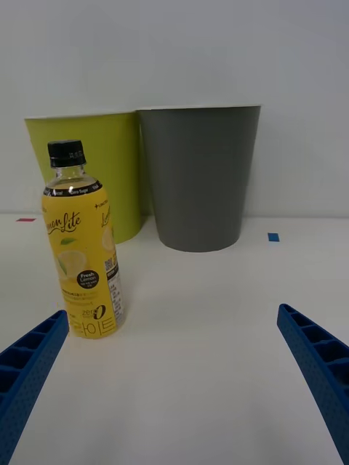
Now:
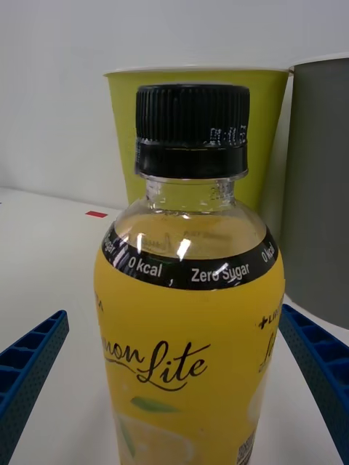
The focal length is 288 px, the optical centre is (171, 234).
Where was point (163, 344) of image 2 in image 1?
[66, 214]
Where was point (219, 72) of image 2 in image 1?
[93, 116]
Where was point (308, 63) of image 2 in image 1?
[140, 109]
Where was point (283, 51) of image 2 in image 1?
[140, 93]
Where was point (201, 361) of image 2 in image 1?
[78, 218]
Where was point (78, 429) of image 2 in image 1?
[41, 318]
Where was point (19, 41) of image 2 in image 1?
out of view
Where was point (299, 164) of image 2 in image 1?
[150, 162]
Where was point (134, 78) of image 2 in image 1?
[43, 122]
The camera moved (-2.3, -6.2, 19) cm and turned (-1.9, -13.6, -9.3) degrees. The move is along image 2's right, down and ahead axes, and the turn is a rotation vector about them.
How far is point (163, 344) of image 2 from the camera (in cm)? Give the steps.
Match in image 1: (66, 214)
Lens distortion: small
Without the rotation = (66, 214) rotated by (1.9, 13.6, 9.3) degrees = (143, 195)
Parallax in y = 195 − 344 = -149 px
Pixels from centre = 195 − 234 = -39 px
Depth = (focal length × move down − pixels from centre × move ahead) / parallax = (288 × (-6.2) − (-39) × 19) / (-149) = (-1785.6 − (-741)) / (-149) = -1044.6 / (-149) = 7.0 cm
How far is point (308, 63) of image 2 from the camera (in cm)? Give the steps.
Match in image 1: (140, 109)
Lens distortion: too large to triangulate
Estimated depth ≈ 22.3 cm
